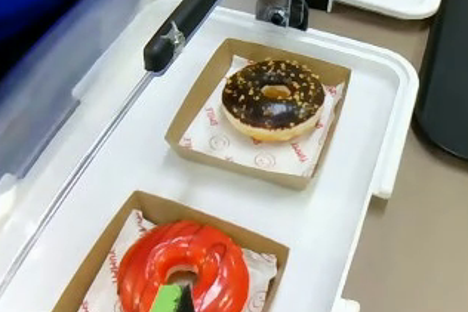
the chocolate donut seen at (273,101) breadth ... 3.6 inches.
farther from camera (the white tray seen at (319,219) vs the red-iced donut seen at (190,246)) ... The white tray.
depth of the chocolate donut seen at (273,101) ... 19.1 inches.
